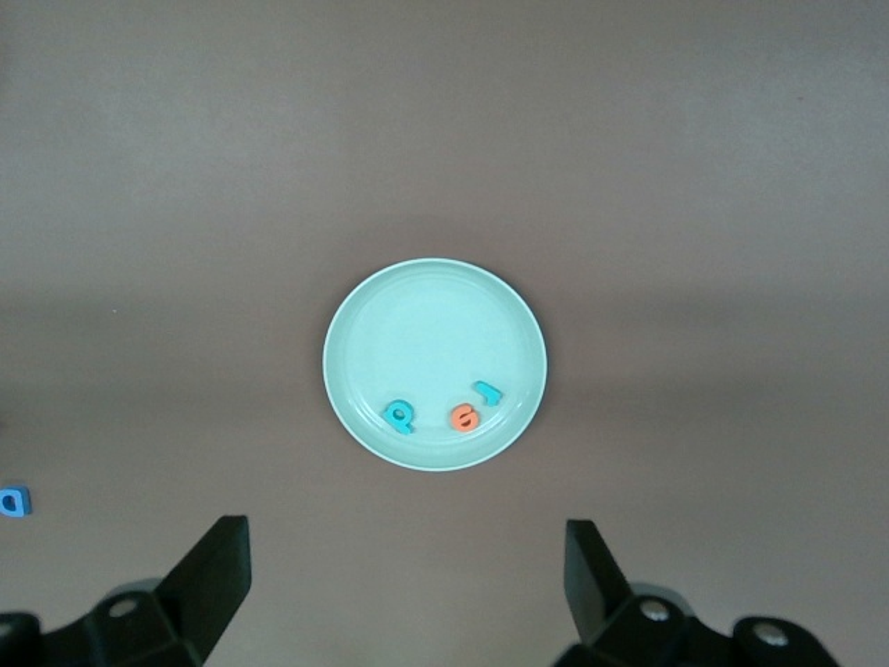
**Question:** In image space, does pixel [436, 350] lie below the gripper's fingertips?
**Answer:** no

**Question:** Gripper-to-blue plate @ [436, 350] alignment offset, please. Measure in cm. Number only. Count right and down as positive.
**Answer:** (0.4, -0.8)

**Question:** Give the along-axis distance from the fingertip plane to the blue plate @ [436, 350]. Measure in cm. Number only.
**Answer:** 33.2

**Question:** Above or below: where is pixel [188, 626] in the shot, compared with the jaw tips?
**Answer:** below

